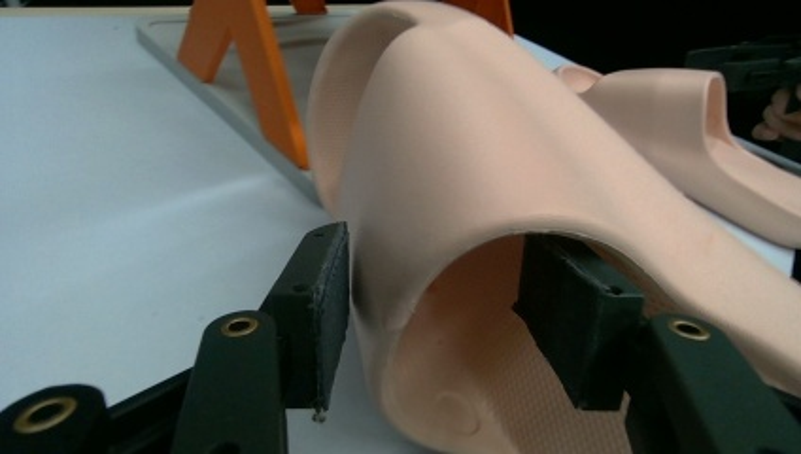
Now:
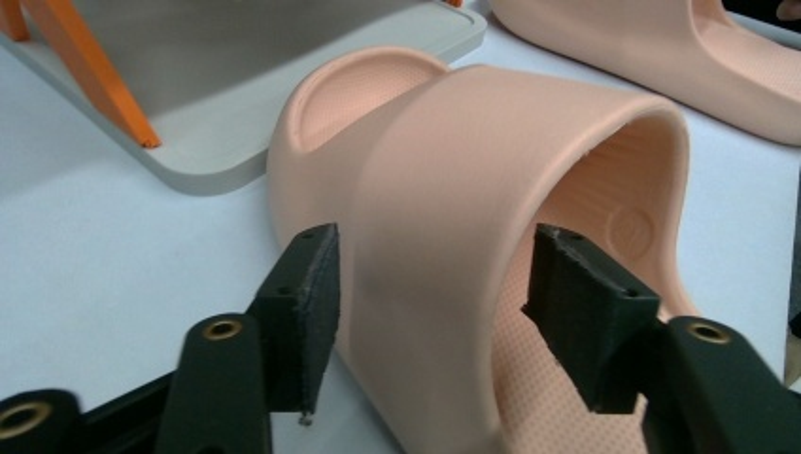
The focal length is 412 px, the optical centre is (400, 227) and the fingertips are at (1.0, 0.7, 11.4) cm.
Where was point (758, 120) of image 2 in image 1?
[764, 224]
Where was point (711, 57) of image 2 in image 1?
[722, 170]
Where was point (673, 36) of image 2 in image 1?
[689, 148]
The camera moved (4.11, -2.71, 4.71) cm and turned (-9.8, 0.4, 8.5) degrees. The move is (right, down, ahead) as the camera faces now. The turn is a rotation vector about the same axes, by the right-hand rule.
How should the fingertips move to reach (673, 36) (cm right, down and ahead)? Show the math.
In image 1: (689, 148)
Lens distortion: small
Without the rotation = (689, 148) rotated by (9.8, -0.4, -8.5) degrees = (681, 27)
Shift in y = 27 − 36 = -9 px, too small to triangulate
Estimated depth ≈ 25.2 cm
Right of the camera ≈ 16.9 cm
Down from the camera ≈ -11.8 cm
From the fingertips = (right, down, depth) − fingertips = (16.9, -11.8, 25.2) − (1.0, 0.7, 11.4) = (15.9, -12.5, 13.8) cm
Between the fingers? no
